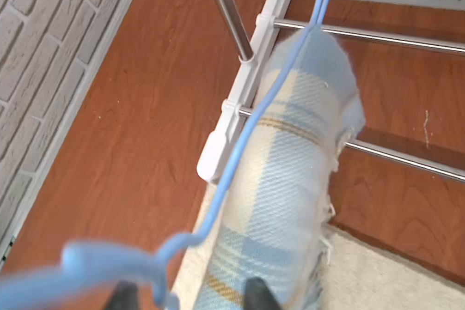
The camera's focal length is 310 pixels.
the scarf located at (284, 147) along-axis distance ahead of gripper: 14.3 cm
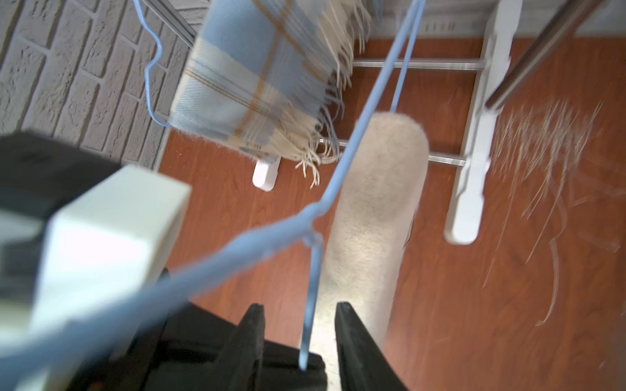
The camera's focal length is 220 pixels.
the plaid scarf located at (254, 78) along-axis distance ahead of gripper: 23.7 cm
